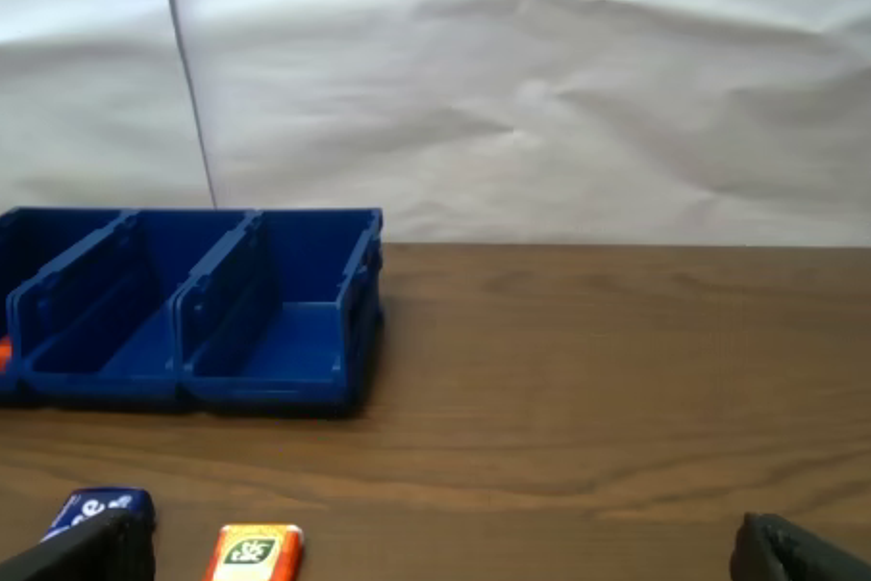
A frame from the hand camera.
Would the blue three-compartment tray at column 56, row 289 remain out ahead of the end effector after it moves 200 millimeters forward? Write 1 for yes and 0 for no. -> 1
lateral delta fingertips to the blue three-compartment tray
Measure in mm. Leave out the unit. Positive means right. -> -249
